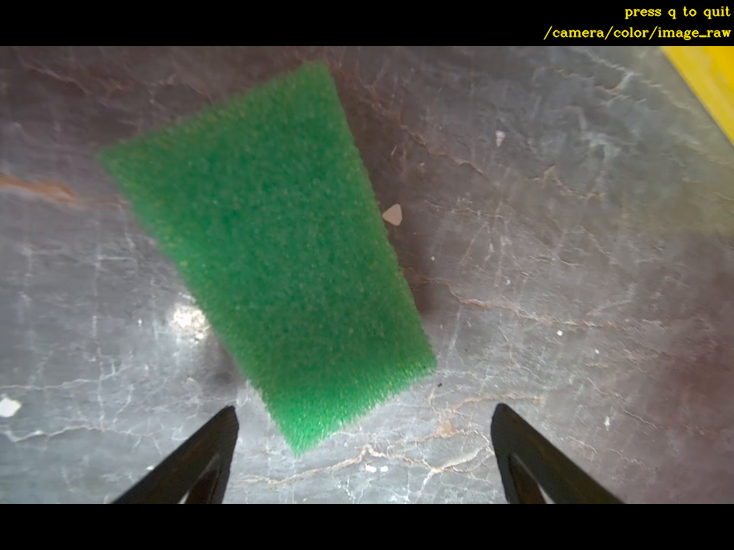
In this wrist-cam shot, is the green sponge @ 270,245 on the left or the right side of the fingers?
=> left
